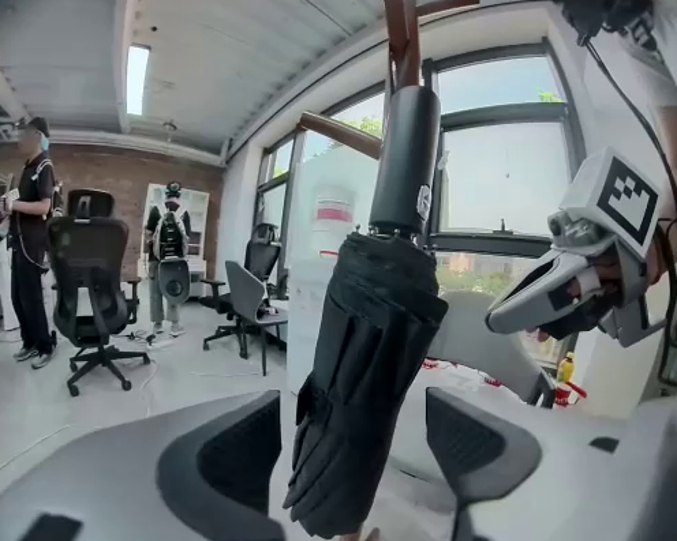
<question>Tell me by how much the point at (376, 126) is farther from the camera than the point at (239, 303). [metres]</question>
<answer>0.26m.</answer>
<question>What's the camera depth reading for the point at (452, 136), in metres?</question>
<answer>1.14m.</answer>
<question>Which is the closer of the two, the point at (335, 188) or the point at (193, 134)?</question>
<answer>The point at (335, 188).</answer>
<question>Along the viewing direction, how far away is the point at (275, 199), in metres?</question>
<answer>2.82m.</answer>
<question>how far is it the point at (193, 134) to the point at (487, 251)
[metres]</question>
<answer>4.31m.</answer>
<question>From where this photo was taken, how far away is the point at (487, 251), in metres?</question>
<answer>0.98m.</answer>
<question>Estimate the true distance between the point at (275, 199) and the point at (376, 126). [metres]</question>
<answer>1.70m.</answer>
